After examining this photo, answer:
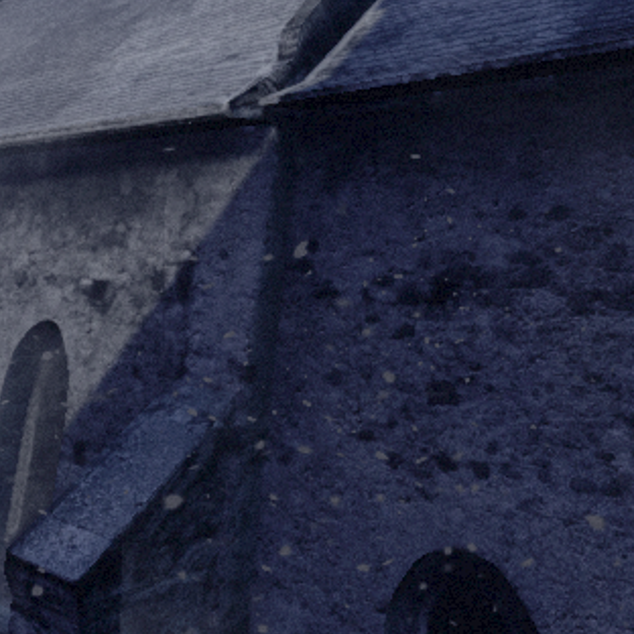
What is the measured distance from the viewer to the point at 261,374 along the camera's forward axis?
16.8 ft

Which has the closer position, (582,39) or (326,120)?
(582,39)

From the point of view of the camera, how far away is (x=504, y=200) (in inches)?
175

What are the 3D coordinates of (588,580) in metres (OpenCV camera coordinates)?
(1.53, 1.46, 4.05)

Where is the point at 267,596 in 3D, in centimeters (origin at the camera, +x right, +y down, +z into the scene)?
(-38, 200, 508)

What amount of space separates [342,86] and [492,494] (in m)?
2.92

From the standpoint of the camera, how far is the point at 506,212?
4.44m

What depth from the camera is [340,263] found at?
198 inches

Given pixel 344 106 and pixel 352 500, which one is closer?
pixel 352 500

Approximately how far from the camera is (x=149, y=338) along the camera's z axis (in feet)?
18.0

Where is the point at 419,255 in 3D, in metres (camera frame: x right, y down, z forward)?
(0.73, -0.47, 4.72)

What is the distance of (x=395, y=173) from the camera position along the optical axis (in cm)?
488

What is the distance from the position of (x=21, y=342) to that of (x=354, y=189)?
369 cm

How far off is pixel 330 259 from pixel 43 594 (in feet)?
9.51

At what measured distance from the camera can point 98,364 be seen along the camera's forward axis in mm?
5738

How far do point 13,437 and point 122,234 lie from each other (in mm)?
2455

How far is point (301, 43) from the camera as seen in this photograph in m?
5.34

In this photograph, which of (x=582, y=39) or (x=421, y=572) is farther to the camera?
(x=421, y=572)

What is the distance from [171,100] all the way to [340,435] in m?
3.10

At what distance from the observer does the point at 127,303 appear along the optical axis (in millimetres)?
5653

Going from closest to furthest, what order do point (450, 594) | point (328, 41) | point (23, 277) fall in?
point (450, 594) → point (328, 41) → point (23, 277)

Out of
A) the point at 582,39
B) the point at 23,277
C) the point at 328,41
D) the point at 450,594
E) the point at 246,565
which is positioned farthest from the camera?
the point at 23,277

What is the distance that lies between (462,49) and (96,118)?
3266mm
